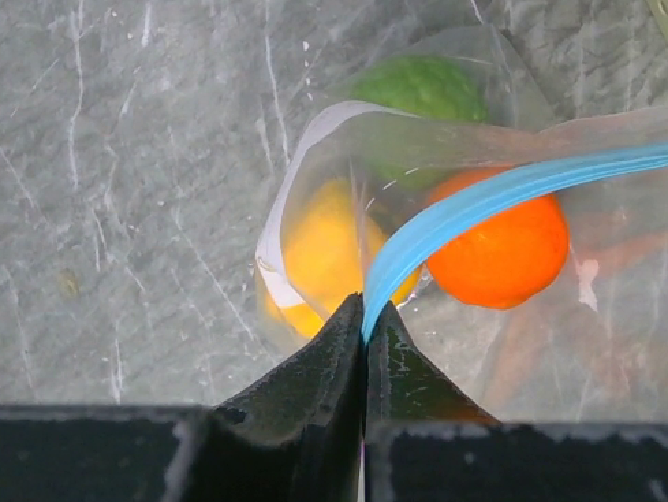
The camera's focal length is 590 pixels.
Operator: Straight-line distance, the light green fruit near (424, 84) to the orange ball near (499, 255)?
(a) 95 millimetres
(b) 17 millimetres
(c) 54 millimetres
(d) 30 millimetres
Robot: (a) 95 millimetres
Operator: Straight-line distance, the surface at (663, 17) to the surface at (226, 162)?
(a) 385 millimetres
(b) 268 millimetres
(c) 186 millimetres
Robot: (b) 268 millimetres
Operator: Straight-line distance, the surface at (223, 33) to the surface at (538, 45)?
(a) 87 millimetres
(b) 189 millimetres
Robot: (b) 189 millimetres
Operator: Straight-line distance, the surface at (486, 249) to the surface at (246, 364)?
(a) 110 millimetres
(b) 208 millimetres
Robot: (b) 208 millimetres
